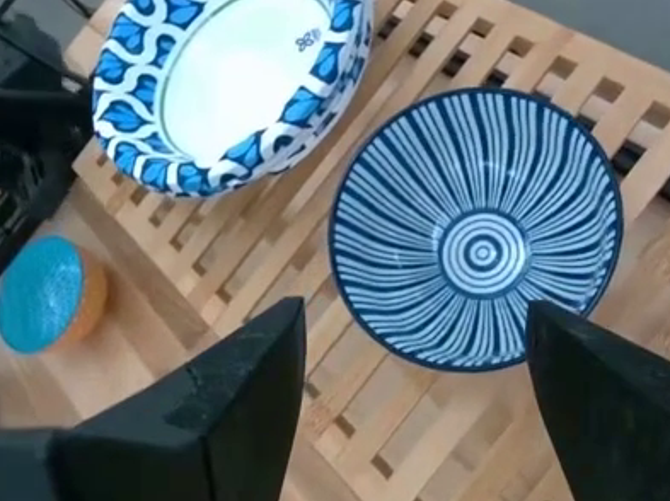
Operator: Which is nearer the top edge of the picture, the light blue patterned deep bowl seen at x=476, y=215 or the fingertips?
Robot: The light blue patterned deep bowl seen at x=476, y=215
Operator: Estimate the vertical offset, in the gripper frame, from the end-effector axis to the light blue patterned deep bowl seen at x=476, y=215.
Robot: Down 35mm
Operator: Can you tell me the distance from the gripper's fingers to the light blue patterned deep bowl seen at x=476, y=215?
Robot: Approx. 172mm
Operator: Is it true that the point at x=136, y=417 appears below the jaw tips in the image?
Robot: Yes
